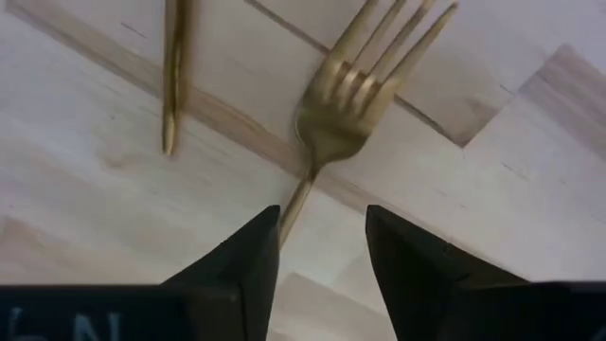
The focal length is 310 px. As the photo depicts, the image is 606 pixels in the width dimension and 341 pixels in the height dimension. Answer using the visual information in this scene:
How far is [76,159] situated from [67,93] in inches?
1.08

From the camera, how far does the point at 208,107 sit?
0.11 meters

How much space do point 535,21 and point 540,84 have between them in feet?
0.07

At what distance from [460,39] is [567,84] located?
4.0cm

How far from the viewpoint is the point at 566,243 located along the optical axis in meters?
0.13

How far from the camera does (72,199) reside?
132mm

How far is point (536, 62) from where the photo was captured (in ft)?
0.32

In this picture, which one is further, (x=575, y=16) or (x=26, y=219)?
(x=26, y=219)

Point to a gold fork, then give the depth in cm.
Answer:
[365,90], 10.3 cm

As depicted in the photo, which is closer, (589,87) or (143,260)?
(589,87)

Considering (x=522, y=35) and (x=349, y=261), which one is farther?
(x=349, y=261)

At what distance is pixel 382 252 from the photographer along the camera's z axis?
0.302ft

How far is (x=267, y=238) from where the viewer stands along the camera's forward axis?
0.259ft

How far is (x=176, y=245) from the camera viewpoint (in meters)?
0.14

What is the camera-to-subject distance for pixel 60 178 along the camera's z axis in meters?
0.13

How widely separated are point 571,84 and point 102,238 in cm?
19.4

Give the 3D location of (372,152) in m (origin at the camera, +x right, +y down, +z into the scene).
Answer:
(0.027, -0.006, 0.114)

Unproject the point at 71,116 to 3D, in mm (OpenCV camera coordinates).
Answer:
(-86, -19, 115)
